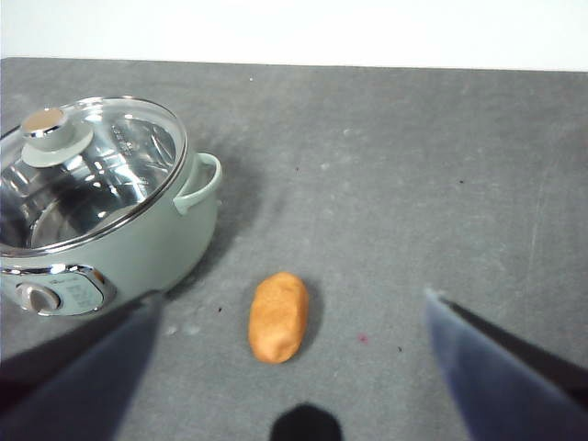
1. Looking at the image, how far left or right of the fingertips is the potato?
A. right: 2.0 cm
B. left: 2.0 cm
B
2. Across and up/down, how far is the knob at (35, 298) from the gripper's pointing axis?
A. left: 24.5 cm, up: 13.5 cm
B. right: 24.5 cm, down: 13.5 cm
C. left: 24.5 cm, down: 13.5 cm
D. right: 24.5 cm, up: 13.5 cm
C
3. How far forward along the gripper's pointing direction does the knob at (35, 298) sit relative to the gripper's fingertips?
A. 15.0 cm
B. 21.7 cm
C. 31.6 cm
B
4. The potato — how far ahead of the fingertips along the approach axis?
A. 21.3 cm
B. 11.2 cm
A
